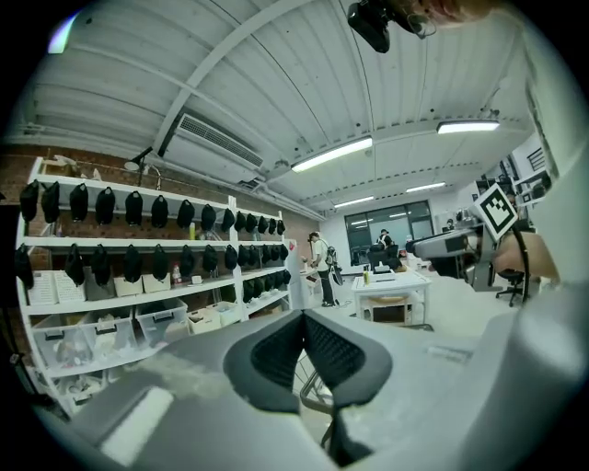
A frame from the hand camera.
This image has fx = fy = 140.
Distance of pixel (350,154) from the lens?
about 7.3 feet
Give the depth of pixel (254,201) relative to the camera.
about 9.1 feet
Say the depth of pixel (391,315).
about 3.9 feet
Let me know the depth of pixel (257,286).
about 5.4 feet
